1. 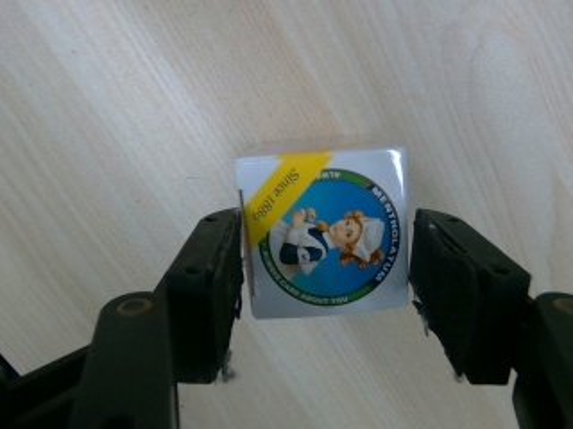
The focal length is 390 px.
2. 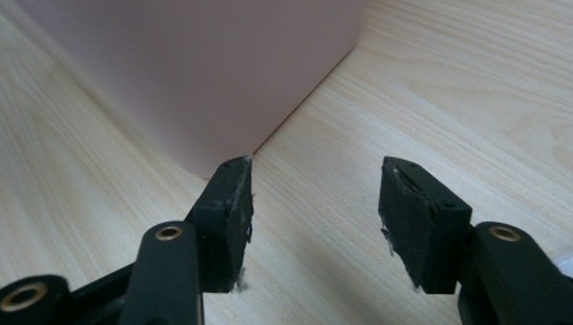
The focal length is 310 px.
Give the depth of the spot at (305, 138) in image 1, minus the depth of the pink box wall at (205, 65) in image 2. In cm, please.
4.6 centimeters

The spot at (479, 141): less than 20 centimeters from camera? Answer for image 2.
yes

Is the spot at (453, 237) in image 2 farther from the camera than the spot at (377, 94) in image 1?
no

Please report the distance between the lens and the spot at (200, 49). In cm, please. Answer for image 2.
10.7 centimeters

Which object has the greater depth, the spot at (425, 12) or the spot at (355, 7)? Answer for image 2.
the spot at (425, 12)

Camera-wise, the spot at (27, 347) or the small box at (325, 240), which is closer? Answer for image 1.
the small box at (325, 240)

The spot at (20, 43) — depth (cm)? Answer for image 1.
15.0 centimeters

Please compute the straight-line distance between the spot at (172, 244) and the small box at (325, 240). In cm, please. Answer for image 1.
9.4 centimeters

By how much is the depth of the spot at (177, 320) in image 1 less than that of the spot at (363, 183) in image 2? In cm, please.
8.0 centimeters

